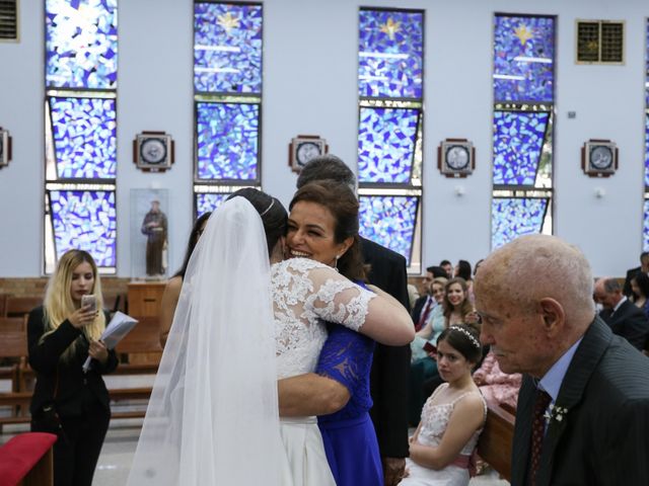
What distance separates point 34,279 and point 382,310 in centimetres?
1255

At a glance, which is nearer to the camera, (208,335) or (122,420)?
(208,335)

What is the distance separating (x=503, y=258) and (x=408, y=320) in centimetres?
55

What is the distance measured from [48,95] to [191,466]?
1288 centimetres

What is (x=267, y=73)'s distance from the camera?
1445cm

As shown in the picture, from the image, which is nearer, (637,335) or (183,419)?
(183,419)

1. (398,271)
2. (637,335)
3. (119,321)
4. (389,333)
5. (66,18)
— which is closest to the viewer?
(389,333)

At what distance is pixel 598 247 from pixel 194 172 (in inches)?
285

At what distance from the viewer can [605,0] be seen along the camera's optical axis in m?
15.4

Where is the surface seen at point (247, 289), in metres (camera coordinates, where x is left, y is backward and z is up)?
(0.19, -2.15, -0.12)

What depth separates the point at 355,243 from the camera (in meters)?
2.38

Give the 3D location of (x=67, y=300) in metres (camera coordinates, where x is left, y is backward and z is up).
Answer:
(1.23, -4.14, -0.28)

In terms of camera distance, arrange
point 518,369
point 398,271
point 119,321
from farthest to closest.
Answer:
point 119,321 → point 398,271 → point 518,369

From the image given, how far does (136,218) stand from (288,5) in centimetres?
439

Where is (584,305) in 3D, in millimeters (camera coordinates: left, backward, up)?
(-485, -1606, -116)

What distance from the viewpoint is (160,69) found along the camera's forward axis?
14133 millimetres

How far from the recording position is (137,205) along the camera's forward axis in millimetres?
14000

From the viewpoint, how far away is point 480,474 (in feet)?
20.0

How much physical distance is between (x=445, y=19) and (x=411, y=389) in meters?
8.95

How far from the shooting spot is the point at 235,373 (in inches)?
83.8

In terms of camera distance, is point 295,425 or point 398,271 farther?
point 398,271

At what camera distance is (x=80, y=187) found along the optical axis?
14.1m

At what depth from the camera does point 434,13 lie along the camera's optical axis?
1494 cm
